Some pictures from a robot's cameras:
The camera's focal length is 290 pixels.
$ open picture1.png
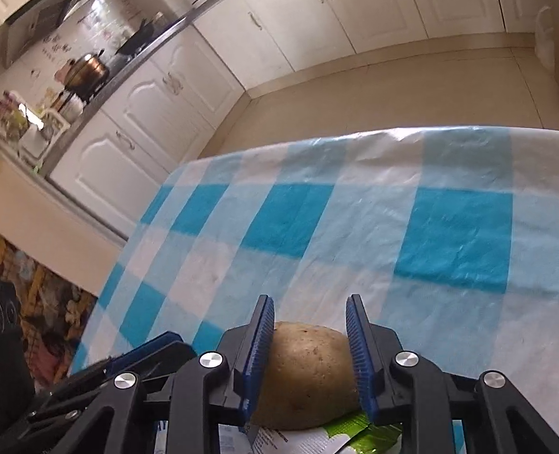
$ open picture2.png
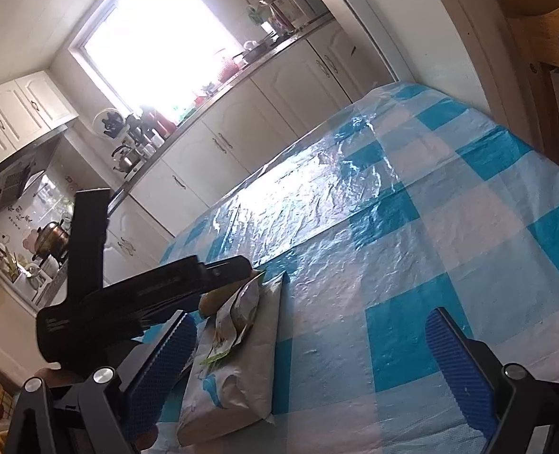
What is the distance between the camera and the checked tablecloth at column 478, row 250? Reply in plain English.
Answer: The camera's distance to the checked tablecloth at column 478, row 250 comes out to 5.5 in.
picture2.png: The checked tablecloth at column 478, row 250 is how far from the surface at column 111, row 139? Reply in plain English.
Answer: Taking depth into account, the surface at column 111, row 139 and the checked tablecloth at column 478, row 250 are 107.7 in apart.
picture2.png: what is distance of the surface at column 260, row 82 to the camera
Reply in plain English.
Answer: From the lens, the surface at column 260, row 82 is about 63.1 in away.
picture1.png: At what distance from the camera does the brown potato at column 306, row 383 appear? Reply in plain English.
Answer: The camera is separated from the brown potato at column 306, row 383 by 3.6 in.
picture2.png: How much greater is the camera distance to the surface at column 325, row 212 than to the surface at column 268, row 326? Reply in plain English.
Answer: Subtracting the depth of the surface at column 268, row 326 from that of the surface at column 325, row 212 gives 3.5 in.
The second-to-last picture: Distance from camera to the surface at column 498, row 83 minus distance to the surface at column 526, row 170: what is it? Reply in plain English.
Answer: Seen from the camera, the surface at column 498, row 83 lies further off than the surface at column 526, row 170 by about 27.5 in.
